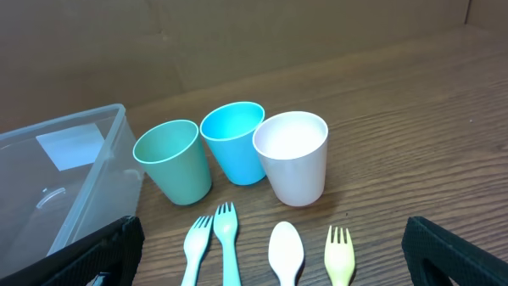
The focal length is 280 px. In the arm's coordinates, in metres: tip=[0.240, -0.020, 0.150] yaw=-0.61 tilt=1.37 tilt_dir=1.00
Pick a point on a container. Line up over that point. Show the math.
Container: pixel (72, 171)
Spot straight below the gripper: below the image
Gap right in the image: about -0.324 m
Gap up in the image: about 0.232 m
Image right, in the arm's axes = (cos(yaw), sin(yaw)) = (cos(-0.61), sin(-0.61)) = (0.820, -0.573)
Image up, in the arm's axes = (-sin(yaw), cos(yaw)) = (0.573, 0.820)
Move = gap right * image right + gap up * image up = -0.324 * (0.820, -0.573) + 0.232 * (0.573, 0.820) = (-0.133, 0.376) m
Goal = tip + move = (0.240, -0.020) + (-0.133, 0.376) = (0.107, 0.356) m
Distance to move = sqrt((-0.133)^2 + 0.376^2) = 0.399 m
Lined up before the move (within 0.02 m)? 0.399 >= 0.02, so no
